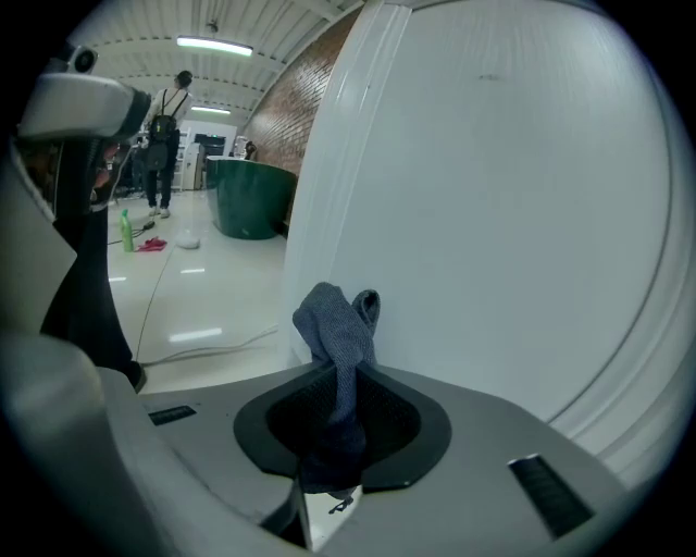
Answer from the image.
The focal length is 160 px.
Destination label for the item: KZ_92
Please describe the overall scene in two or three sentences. The view is from a gripper holding a piece of dark fabric in front of a large white surface. To the left, a room with a shiny pale floor contains a standing person with a backpack, a green curved counter and a brick wall. A green bottle and a reddish-pink cloth are on the floor.
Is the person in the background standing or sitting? The person is standing.
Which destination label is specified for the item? KZ_92
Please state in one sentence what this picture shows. A gripper holds a blue-grey cloth beside a large white panel, with an indoor space visible in the background.
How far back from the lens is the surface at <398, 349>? About 11.5 cm.
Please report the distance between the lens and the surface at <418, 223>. About 9.7 cm.
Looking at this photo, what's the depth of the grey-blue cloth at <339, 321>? About 10.9 cm.
